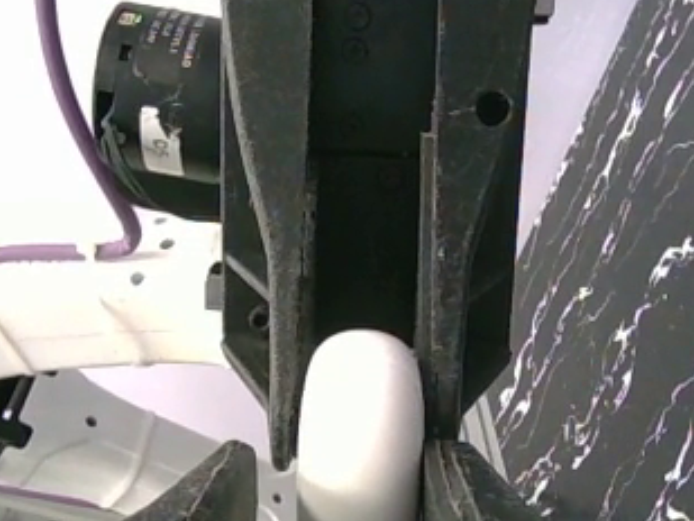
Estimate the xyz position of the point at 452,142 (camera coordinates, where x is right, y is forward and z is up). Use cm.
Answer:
(2.2, 19.0, 2.5)

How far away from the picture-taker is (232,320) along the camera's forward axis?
0.224 meters

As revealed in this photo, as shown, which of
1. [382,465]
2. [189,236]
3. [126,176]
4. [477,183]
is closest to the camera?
[382,465]

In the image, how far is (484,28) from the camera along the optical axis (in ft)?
0.652

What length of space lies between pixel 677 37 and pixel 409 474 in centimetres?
54.4

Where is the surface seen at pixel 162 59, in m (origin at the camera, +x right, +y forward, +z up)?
(-0.058, 0.290, 0.063)

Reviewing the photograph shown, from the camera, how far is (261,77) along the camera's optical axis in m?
0.197

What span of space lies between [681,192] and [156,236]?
12.29 inches

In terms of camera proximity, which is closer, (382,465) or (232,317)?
(382,465)

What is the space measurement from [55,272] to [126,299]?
0.039 metres

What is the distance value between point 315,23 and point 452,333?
85mm

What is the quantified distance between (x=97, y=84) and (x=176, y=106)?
0.088 feet

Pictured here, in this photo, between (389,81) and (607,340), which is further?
(607,340)

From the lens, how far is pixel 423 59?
0.214m

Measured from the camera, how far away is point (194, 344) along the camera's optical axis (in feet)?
1.233

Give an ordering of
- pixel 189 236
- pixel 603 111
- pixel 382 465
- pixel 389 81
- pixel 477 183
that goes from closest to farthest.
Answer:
pixel 382 465 → pixel 477 183 → pixel 389 81 → pixel 189 236 → pixel 603 111

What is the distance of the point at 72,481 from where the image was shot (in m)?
0.485

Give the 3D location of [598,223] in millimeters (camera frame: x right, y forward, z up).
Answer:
(180, 630, 26)

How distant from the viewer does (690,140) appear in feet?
1.743

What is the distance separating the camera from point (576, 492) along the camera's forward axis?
52.3 centimetres

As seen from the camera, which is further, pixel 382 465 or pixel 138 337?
pixel 138 337

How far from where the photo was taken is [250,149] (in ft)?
0.623

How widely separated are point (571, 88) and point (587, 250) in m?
0.173
